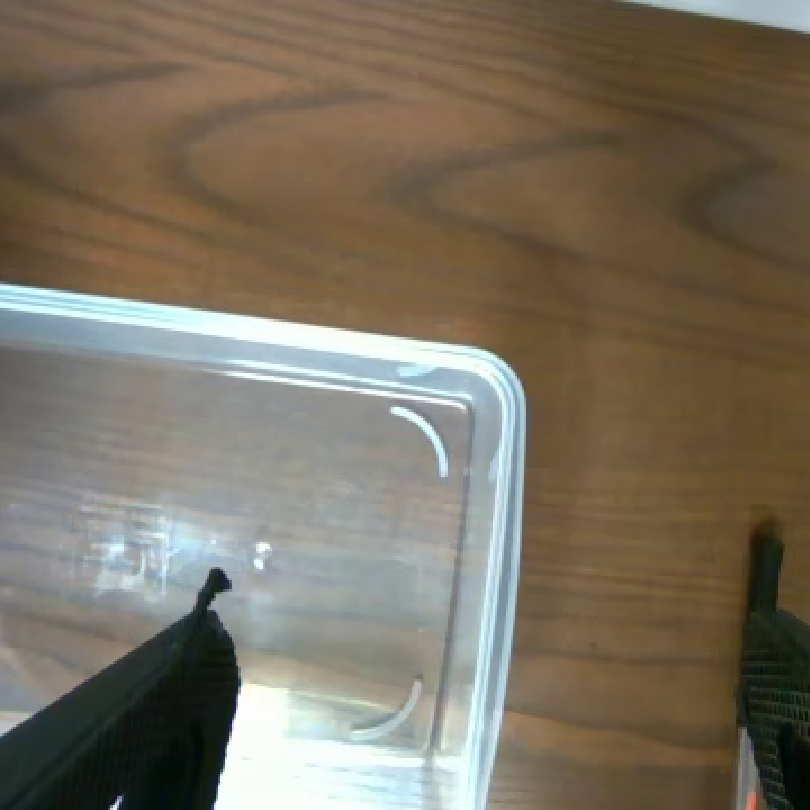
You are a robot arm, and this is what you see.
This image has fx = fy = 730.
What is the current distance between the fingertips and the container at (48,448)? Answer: 29.5 centimeters
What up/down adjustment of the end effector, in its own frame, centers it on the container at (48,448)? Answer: down 8.0 centimeters
